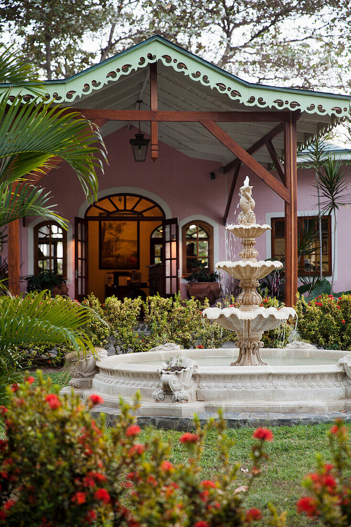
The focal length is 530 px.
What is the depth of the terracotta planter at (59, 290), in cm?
1173.4
